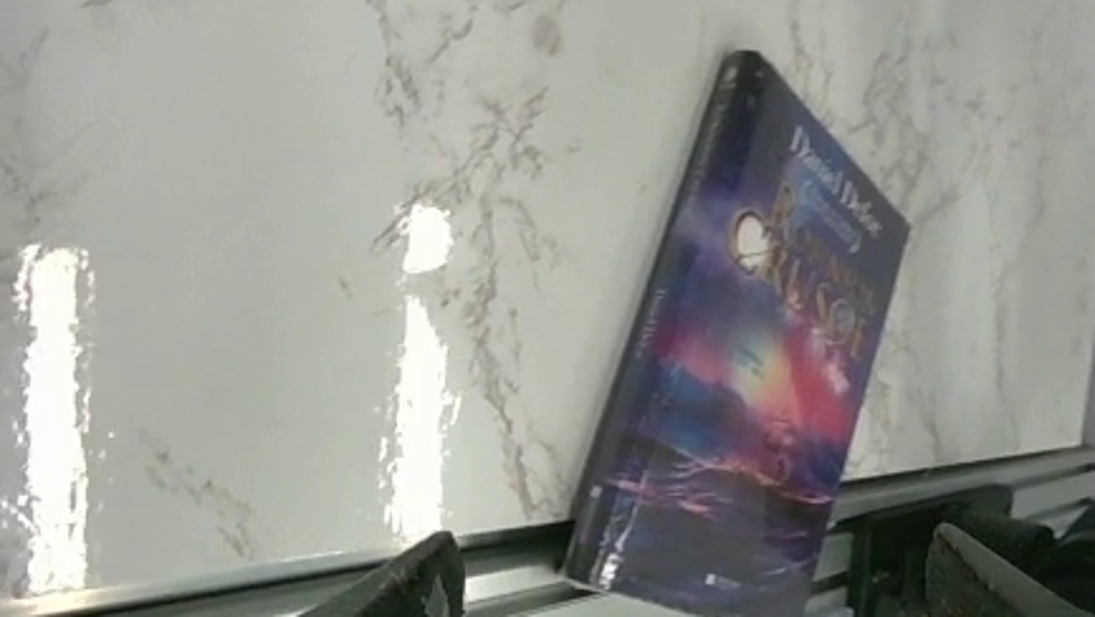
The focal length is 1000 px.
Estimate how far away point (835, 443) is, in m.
0.468
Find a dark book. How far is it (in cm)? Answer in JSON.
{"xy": [711, 484], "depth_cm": 39.7}
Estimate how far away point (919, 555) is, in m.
0.567
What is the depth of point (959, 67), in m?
0.552
